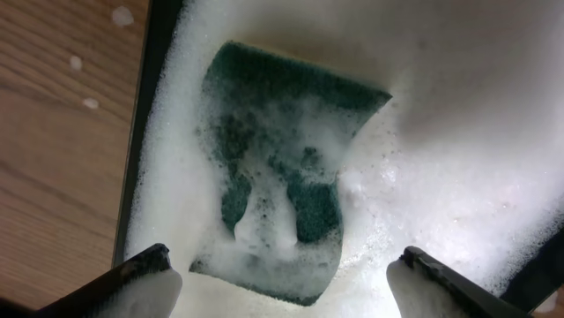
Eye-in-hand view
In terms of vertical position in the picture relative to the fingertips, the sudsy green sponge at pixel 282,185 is further up.
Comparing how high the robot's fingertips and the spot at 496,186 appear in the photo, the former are lower.
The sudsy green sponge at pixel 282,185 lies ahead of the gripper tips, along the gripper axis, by 37 mm.
